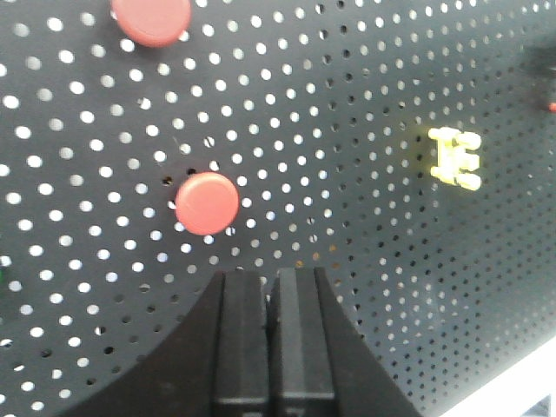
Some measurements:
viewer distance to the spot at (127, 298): 0.268 metres
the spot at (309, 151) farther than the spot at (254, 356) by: 0.220 metres
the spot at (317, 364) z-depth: 0.078 metres
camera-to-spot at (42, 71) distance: 0.215 metres
